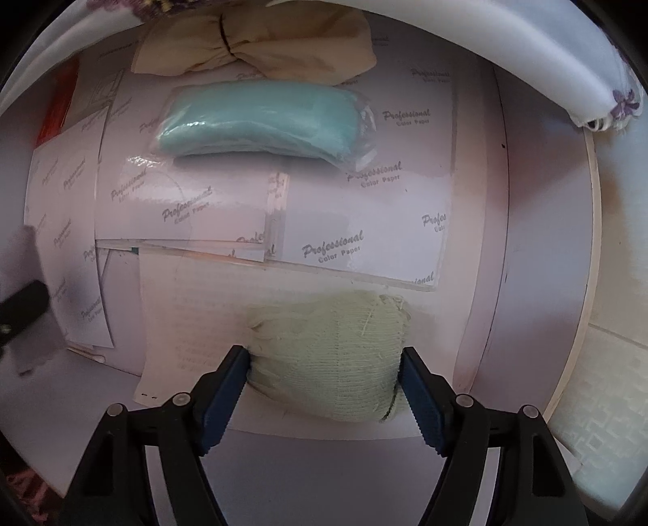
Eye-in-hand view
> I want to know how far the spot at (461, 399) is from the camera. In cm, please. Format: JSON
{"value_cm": 7.2}
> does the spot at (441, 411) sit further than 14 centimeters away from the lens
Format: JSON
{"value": false}
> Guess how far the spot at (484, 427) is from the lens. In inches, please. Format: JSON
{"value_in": 2.2}
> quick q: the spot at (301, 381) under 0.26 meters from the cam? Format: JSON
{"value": true}
